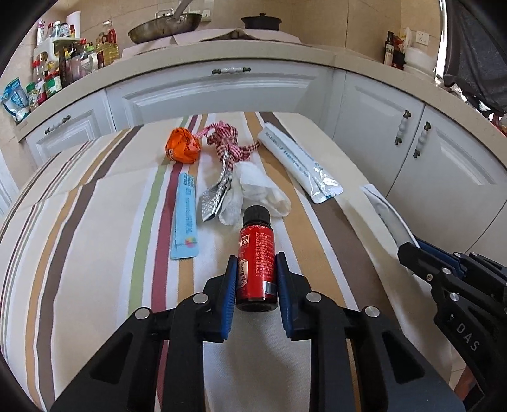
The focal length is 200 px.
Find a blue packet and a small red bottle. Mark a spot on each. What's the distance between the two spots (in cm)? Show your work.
Blue packet: pixel (183, 243), depth ≈ 14.1 cm
Small red bottle: pixel (256, 286), depth ≈ 9.8 cm
Gap across the image ≈ 5.8 cm
Depth gap = 14.1 − 9.8 = 4.3 cm
Distance = √(gap across the image² + depth gap²) = √(5.8² + 4.3²) = 7.2 cm
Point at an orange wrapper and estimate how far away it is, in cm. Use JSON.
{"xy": [182, 146], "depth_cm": 20.6}
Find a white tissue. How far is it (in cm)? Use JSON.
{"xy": [252, 186], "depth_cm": 15.1}
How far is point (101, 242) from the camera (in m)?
0.140
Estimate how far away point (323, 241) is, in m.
0.152
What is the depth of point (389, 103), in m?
0.429
